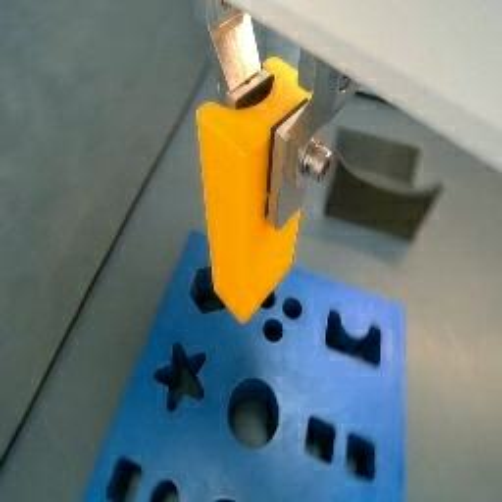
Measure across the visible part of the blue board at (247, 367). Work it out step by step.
Real span: about 23.8 cm
Edges: (136, 367), (404, 367)
Apparent span = 404 - 136 = 268 px
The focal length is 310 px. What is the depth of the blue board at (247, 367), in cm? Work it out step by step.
Depth = focal length * real span / apparent span = 310 * 23.8 / 268 = 27.5 cm
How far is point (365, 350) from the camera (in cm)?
31.3
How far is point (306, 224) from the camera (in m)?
0.41
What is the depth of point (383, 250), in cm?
39.5
